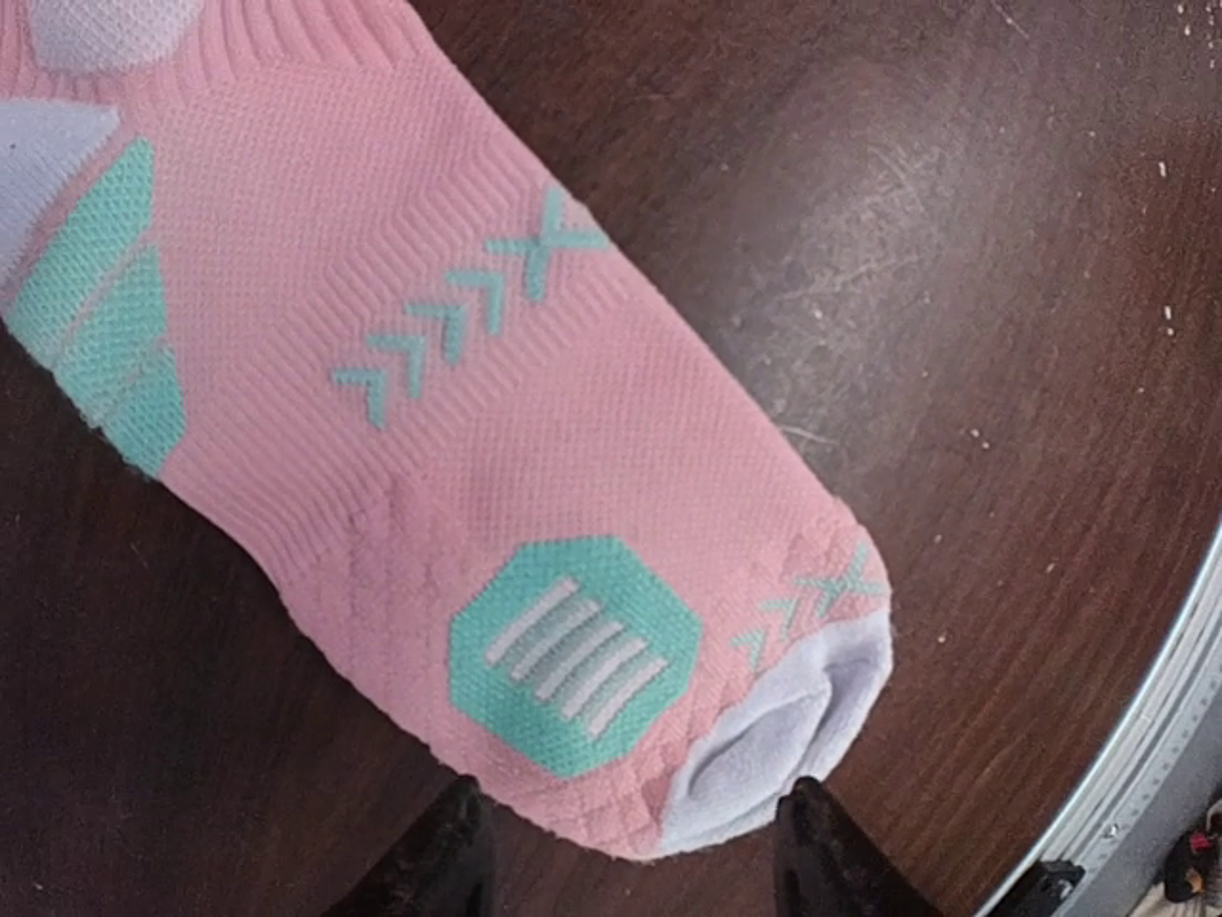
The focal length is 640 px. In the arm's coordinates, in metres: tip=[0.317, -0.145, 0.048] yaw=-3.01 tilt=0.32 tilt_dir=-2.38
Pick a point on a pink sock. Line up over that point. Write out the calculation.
Pink sock: at (291, 266)
Going straight down, the gripper lands at: (593, 711)
Gap right in the image ≈ -0.050 m
Gap up in the image ≈ 0.084 m
Image right, in the arm's axes = (cos(yaw), sin(yaw)) = (cos(-3.01), sin(-3.01)) = (-0.991, -0.131)
Image up, in the arm's axes = (-sin(yaw), cos(yaw)) = (0.131, -0.991)
Move = gap right * image right + gap up * image up = -0.050 * (-0.991, -0.131) + 0.084 * (0.131, -0.991) = (0.061, -0.077) m
New position = tip + move = (0.317, -0.145) + (0.061, -0.077) = (0.378, -0.222) m
Length of the move = sqrt(0.061^2 + (-0.077)^2) = 0.098 m
Lined up already (within 0.02 m)? 0.098 >= 0.02, so no
